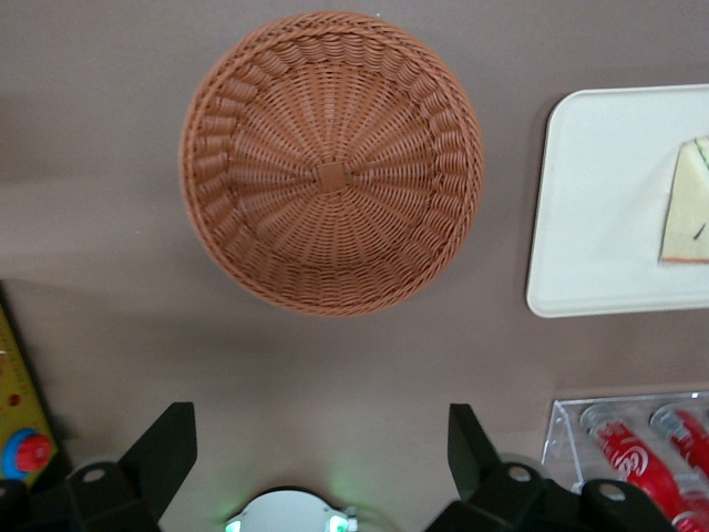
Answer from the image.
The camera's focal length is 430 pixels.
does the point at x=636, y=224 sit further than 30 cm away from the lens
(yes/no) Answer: yes
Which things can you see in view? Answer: Wicker basket, white tray with a pale wedge-shaped item, red bottles in a clear bin, yellow object with a red button, white device with green lights
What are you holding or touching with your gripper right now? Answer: Nothing; the gripper's jaws are open and empty.
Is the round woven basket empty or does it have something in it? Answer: The basket is empty.
